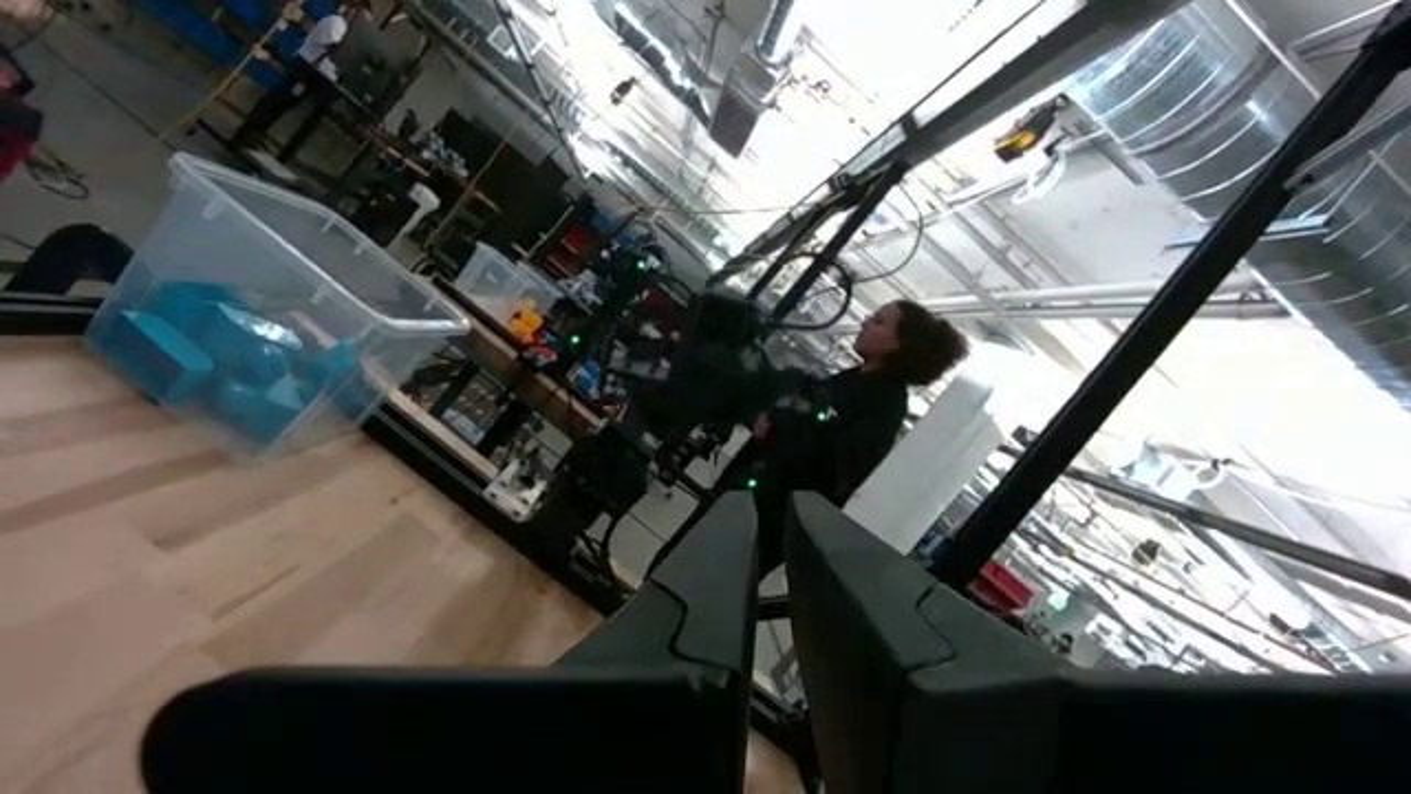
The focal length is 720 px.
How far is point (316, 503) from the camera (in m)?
0.536
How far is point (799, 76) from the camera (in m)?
4.559
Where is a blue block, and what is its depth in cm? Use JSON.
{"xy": [168, 367], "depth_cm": 49.2}
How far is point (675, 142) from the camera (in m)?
5.621
